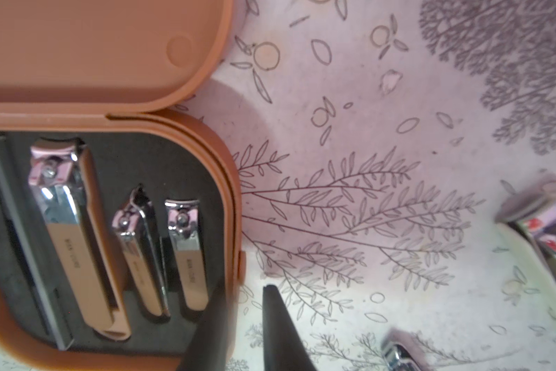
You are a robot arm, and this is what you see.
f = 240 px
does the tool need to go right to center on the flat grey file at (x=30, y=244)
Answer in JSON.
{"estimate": false}
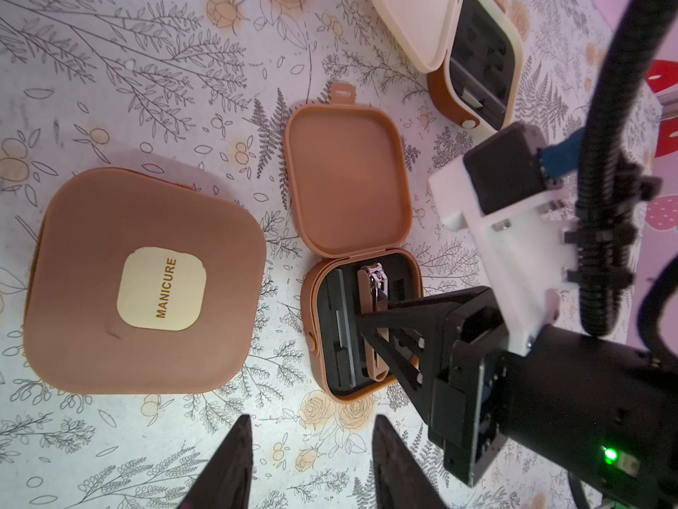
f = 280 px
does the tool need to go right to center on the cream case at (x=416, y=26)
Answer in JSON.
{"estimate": true}
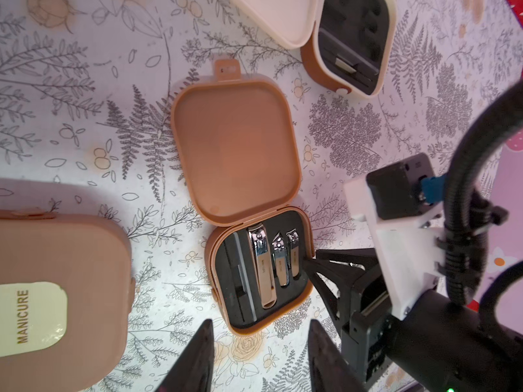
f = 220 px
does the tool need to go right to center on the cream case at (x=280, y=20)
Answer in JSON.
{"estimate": true}
